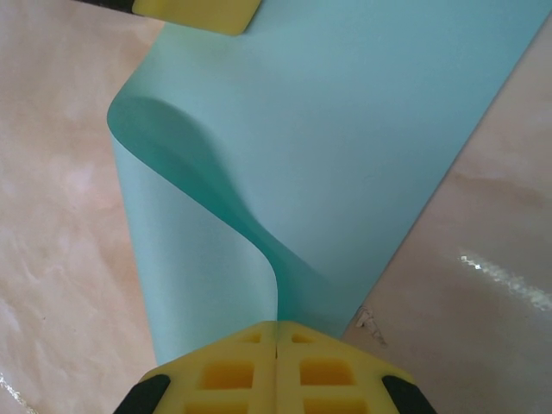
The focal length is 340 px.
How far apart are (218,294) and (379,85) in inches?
2.89

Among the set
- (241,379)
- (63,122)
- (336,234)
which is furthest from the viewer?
(63,122)

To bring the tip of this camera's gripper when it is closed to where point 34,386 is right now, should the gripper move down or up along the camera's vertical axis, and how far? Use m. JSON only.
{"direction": "down", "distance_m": 0.036}

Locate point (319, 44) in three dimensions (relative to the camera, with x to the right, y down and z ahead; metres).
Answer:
(0.012, -0.045, 0.092)

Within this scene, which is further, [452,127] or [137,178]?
[137,178]

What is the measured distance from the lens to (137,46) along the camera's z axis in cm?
11.2

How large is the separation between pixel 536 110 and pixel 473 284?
4.4 cm

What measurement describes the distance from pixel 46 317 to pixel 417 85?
0.153 metres

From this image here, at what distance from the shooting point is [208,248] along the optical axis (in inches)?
3.99

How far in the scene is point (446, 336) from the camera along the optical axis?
3.42 inches

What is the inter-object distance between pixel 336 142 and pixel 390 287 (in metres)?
0.041

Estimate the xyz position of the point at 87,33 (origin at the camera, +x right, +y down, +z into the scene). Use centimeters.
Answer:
(-6.7, -6.3, 11.9)

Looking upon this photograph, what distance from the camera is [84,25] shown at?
11.9cm

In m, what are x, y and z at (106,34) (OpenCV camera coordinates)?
(-0.059, -0.061, 0.116)

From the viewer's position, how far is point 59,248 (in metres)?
0.128

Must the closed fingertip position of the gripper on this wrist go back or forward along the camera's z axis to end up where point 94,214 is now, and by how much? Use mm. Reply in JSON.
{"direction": "forward", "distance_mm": 28}

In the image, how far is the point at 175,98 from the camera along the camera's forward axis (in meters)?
0.104

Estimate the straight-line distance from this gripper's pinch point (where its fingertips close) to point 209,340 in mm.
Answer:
23

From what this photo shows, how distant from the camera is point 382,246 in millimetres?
90

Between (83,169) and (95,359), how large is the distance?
0.070 metres

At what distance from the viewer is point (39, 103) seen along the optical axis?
0.128 meters

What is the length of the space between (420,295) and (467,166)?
0.115 ft

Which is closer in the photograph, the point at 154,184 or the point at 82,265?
the point at 154,184

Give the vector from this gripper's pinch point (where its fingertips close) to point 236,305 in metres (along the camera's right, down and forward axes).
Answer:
(-0.012, -0.008, 0.006)

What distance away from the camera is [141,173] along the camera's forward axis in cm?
10.6

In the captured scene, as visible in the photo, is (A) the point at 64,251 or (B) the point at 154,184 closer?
(B) the point at 154,184

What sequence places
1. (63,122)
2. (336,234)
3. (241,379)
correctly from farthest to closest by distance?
(63,122) > (336,234) > (241,379)
